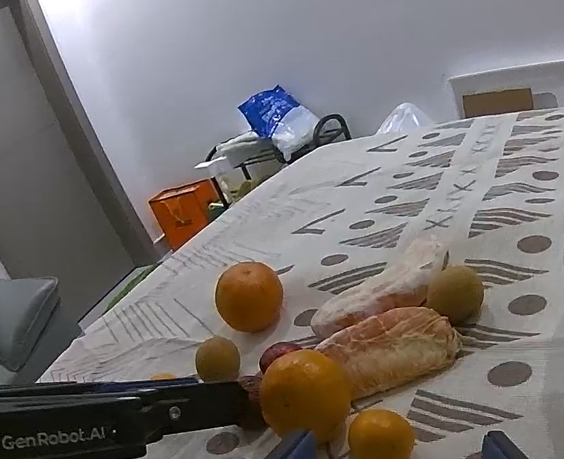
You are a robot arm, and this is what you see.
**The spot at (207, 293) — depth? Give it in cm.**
37 centimetres

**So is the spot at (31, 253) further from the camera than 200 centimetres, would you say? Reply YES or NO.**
YES

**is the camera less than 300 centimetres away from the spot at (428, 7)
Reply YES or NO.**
YES

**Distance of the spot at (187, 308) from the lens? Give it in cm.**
37 centimetres

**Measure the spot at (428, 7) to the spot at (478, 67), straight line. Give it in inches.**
11 inches

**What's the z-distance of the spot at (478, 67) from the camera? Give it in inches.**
63 inches

